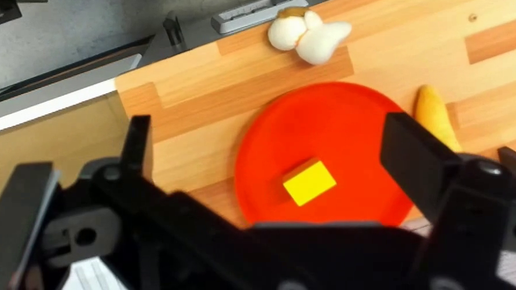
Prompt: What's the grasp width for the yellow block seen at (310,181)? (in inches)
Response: 1.2 in.

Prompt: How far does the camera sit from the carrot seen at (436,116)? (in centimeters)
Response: 41.8 cm.

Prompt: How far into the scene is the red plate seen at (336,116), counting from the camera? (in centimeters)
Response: 43.2 cm.

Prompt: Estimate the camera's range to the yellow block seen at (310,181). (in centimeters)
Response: 42.1 cm.

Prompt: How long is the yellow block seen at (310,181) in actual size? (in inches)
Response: 1.8 in.

